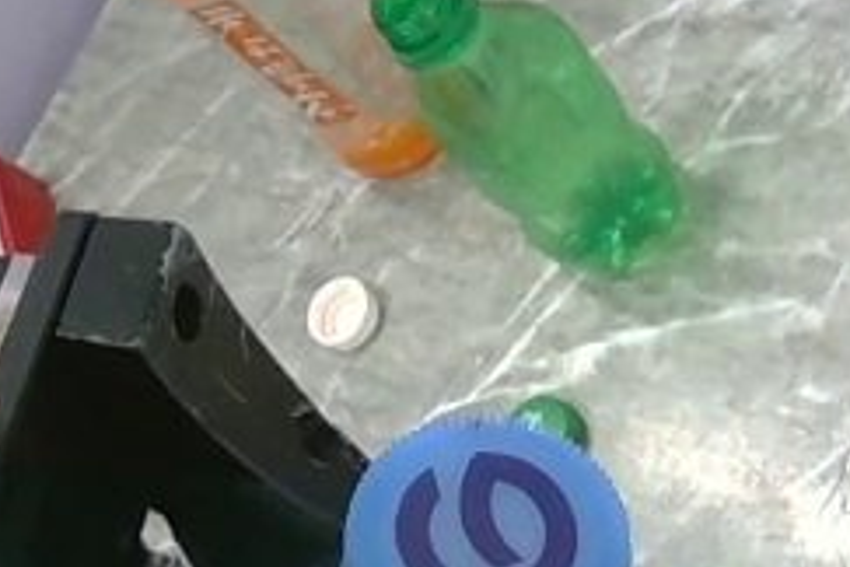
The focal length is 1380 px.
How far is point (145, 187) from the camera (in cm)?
70.0
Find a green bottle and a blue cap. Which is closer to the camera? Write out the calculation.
Green bottle: pixel (519, 106), depth ≈ 43.8 cm
Blue cap: pixel (487, 537), depth ≈ 14.6 cm
Comparison: 14.6 < 43.8
Answer: blue cap
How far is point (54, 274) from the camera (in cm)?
17.5
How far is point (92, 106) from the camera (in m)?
0.745
